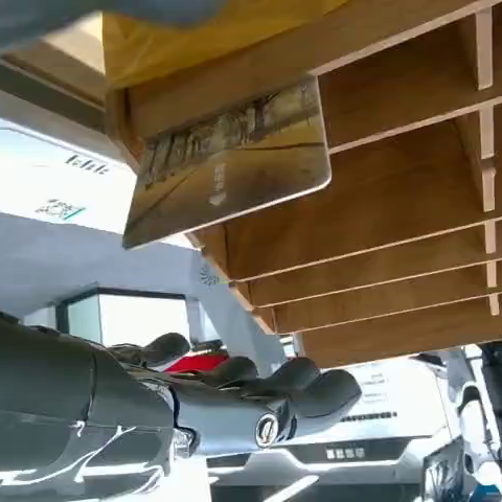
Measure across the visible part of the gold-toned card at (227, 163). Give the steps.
Physical size ≈ 5.3 cm
Edge pixels: (133, 196), (324, 130)
Size in the image = √((324 − 133)² + (196 − 130)²) = 202 px
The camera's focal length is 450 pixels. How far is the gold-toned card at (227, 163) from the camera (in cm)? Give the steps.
Distance = focal length × physical size / size in the image = 450 × 5.3 / 202 = 11.8 cm
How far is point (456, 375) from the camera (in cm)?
181.7
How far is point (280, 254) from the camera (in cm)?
18.6
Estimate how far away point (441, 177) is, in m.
0.170
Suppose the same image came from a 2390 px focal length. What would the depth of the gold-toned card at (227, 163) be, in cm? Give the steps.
Distance = focal length × physical size / size in the image = 2390 × 5.3 / 202 = 62.7 cm
